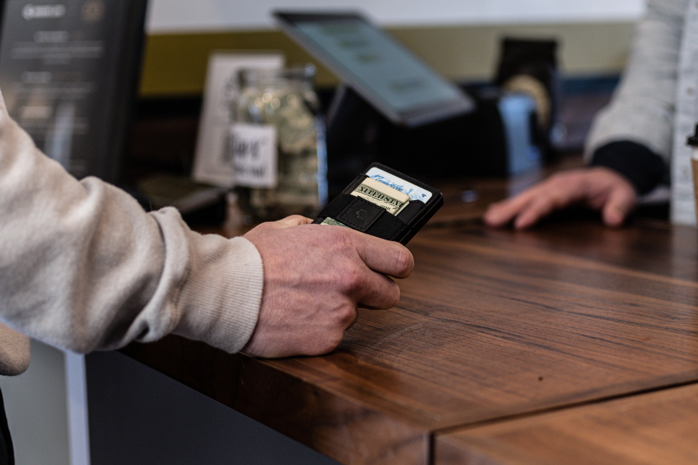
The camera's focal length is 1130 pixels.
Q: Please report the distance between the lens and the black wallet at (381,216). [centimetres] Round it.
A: Looks like 91 centimetres.
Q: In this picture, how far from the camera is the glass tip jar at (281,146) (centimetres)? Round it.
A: Its depth is about 132 centimetres.
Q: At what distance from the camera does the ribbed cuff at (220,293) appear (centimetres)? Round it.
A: That's 83 centimetres.
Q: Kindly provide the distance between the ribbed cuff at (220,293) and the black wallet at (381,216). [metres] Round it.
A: Close to 0.15 metres.
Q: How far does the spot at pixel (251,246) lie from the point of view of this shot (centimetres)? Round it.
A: Its depth is about 86 centimetres.
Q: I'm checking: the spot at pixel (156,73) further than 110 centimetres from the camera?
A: yes
